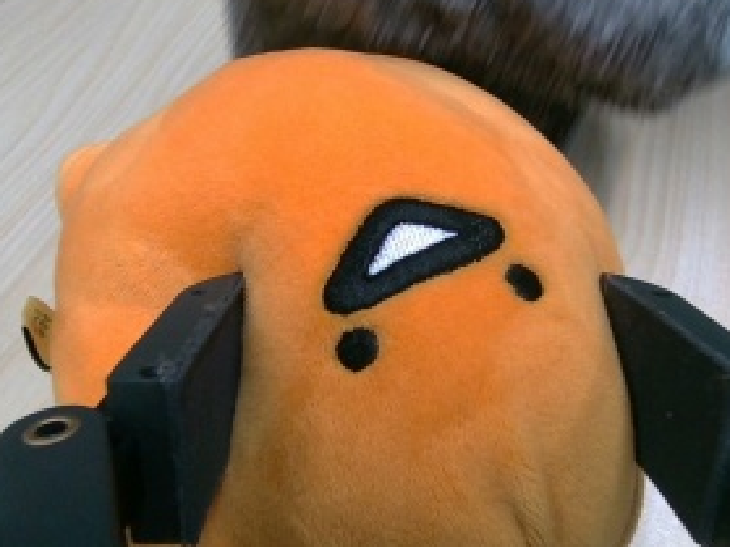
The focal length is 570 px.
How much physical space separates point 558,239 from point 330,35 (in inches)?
4.08

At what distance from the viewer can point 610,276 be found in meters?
0.09

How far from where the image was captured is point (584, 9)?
0.14 metres

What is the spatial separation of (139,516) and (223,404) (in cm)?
1.8

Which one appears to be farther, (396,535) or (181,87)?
(181,87)

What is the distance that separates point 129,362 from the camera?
0.07 m

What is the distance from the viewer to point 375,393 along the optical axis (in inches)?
3.08

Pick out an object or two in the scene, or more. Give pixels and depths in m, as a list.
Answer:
- orange plush toy (354,341): 0.081 m
- stitched black-and-white eye (412,247): 0.085 m

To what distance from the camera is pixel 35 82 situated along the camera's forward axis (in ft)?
1.05

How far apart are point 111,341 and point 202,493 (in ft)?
0.10

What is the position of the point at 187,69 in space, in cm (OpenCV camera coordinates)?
(-9.6, -11.0, 30.5)

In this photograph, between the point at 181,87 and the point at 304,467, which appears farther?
the point at 181,87

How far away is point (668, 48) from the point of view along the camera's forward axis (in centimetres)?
14.3

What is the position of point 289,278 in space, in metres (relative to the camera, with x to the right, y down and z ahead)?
(-0.011, 0.001, 0.085)

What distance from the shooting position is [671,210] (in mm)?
203

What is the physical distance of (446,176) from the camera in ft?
0.29

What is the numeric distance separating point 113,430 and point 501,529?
0.05 meters

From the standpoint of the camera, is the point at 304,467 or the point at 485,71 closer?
the point at 304,467
